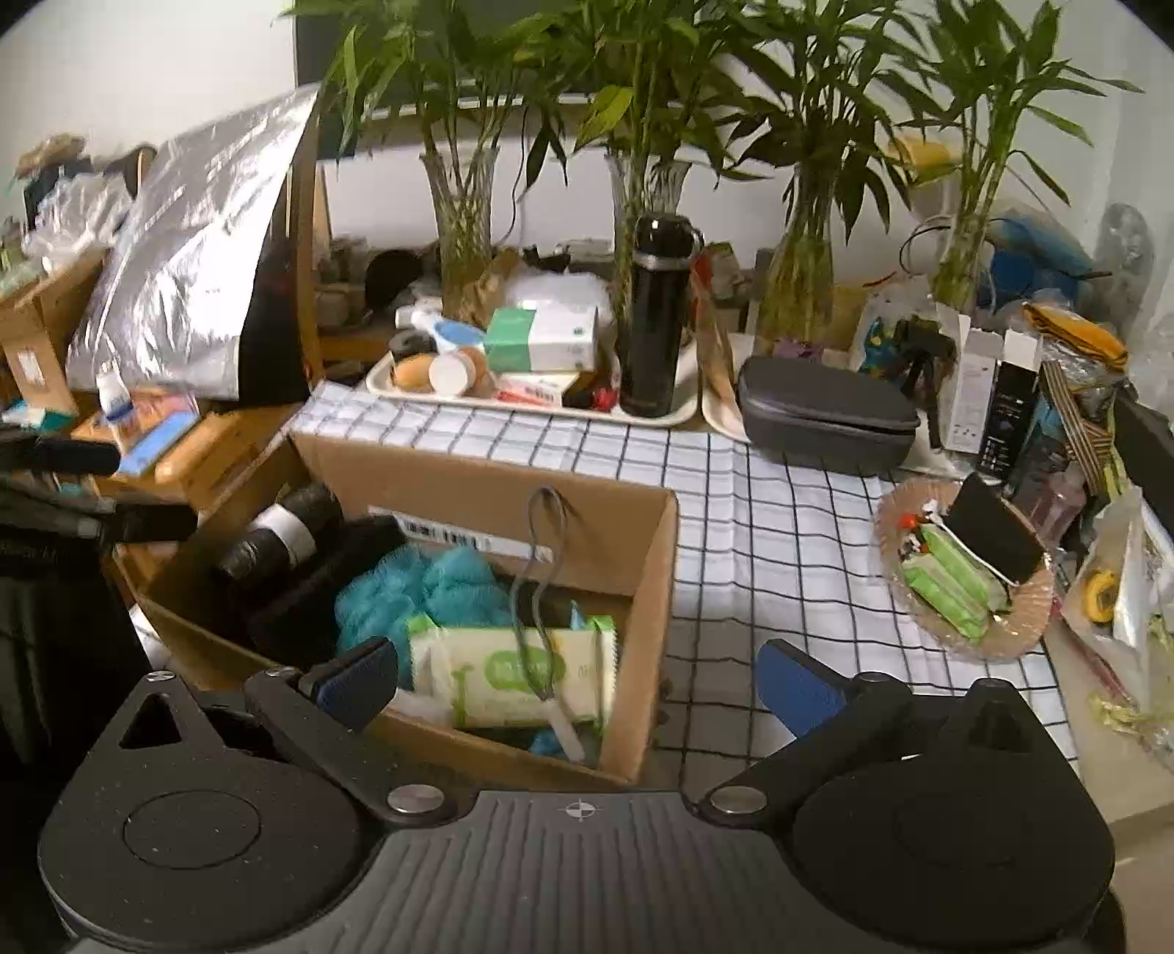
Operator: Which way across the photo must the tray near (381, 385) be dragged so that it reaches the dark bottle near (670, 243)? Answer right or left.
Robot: Right.
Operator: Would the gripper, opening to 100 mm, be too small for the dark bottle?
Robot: No.
